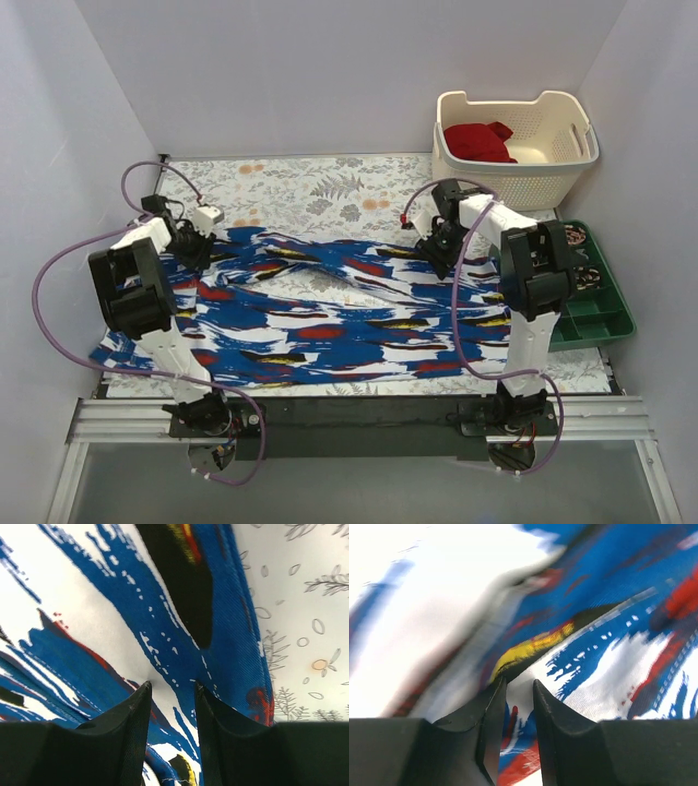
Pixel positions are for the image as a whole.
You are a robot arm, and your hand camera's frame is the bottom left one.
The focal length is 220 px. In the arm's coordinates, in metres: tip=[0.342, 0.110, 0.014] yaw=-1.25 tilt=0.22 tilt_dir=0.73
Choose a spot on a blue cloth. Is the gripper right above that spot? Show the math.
Blue cloth: pixel (109, 605)
Where the gripper would land: (173, 682)
Offset right in the image ~ -0.035 m
Offset up in the image ~ 0.058 m
Image right, in the arm's axes = (cos(yaw), sin(yaw)) = (cos(-1.25), sin(-1.25)) = (0.315, -0.949)
Image up, in the arm's axes = (-sin(yaw), cos(yaw)) = (0.949, 0.315)
Move = offset right * image right + offset up * image up = -0.035 * (0.315, -0.949) + 0.058 * (0.949, 0.315) = (0.044, 0.051) m
Target = tip + move = (0.342, 0.110) + (0.044, 0.051) = (0.386, 0.161) m
Length of the move = sqrt(0.044**2 + 0.051**2) = 0.067 m
Lined up (within 0.02 m)? 0.067 >= 0.02, so no
